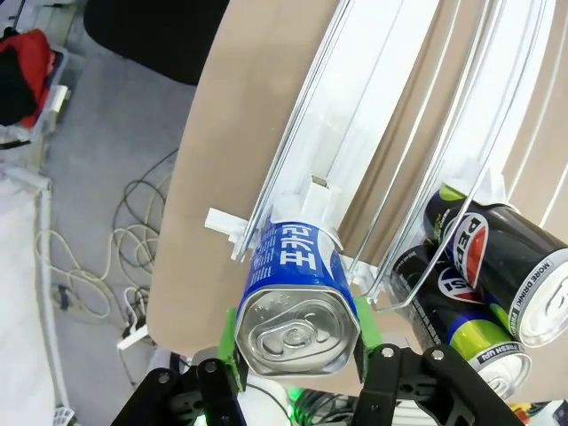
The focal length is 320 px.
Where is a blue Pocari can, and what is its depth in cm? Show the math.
Position in the image: (296, 314)
Opposite edges: (243, 295), (353, 304)
Size in the image = sqrt((353 - 243)^2 + (304 - 295)^2) = 110 px
Actual size ≈ 4.2 cm
Distance = focal length * actual size / size in the image = 320 * 4.2 / 110 = 12.2 cm
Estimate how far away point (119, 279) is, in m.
1.289
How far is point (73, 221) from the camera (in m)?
1.201
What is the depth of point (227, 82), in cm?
21.7
